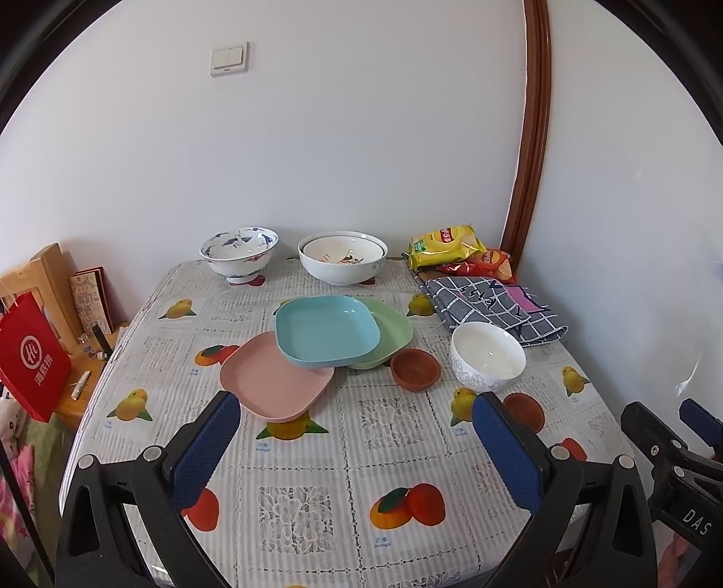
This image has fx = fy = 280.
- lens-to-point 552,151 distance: 52.6 cm
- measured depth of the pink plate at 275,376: 37.3 cm
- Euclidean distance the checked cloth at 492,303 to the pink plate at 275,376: 43.3 cm
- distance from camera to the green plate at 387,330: 47.1 cm
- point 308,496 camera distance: 24.6 cm
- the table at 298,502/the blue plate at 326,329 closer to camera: the table
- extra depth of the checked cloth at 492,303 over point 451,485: 25.9 cm
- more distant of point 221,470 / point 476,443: point 476,443
